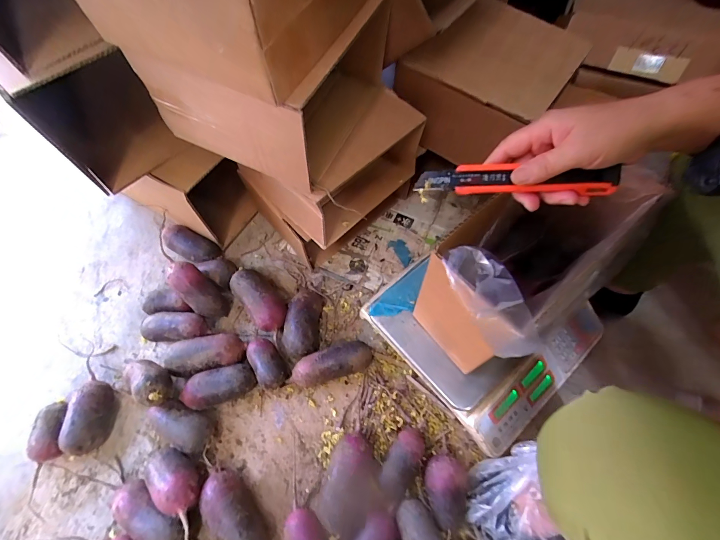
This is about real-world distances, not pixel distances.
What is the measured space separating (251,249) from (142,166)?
0.26m

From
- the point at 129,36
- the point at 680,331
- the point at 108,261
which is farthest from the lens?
the point at 108,261

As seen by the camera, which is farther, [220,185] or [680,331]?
[220,185]

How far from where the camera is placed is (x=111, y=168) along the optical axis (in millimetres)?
610

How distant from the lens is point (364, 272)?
2.331 feet

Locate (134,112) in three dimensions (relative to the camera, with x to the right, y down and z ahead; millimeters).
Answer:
(-445, -311, 660)

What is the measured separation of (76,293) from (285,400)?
528 millimetres

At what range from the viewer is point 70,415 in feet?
1.82

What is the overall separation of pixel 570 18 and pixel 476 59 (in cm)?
32.9

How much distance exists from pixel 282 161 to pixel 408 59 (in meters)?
0.29

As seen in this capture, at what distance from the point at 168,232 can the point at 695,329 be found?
106.2 centimetres

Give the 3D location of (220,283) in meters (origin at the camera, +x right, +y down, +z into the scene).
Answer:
(-0.283, 0.027, 0.679)

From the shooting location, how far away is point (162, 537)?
47.3 centimetres

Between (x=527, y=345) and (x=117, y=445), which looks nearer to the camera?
(x=527, y=345)

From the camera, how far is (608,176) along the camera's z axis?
295 millimetres

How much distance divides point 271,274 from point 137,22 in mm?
468

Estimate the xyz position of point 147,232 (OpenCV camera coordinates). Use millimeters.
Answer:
(-501, -88, 787)

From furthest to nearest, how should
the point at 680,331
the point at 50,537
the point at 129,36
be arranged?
the point at 680,331
the point at 50,537
the point at 129,36

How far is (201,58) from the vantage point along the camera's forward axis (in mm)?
356

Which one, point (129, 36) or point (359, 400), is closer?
point (129, 36)

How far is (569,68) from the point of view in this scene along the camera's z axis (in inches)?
21.75

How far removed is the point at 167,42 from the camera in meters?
0.36

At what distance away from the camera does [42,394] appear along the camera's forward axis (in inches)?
25.01
